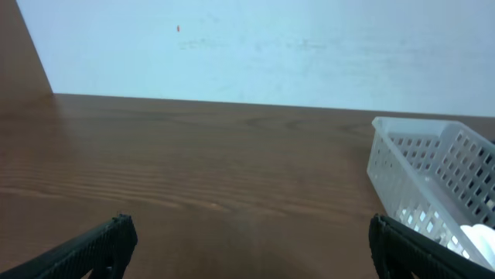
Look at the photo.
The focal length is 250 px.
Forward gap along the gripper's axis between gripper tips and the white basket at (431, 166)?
about 25.8 centimetres

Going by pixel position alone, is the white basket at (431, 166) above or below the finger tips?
above

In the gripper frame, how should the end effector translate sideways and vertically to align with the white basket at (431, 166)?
28.3 centimetres right; 13.4 centimetres down

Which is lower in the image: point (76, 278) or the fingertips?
point (76, 278)

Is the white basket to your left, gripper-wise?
no

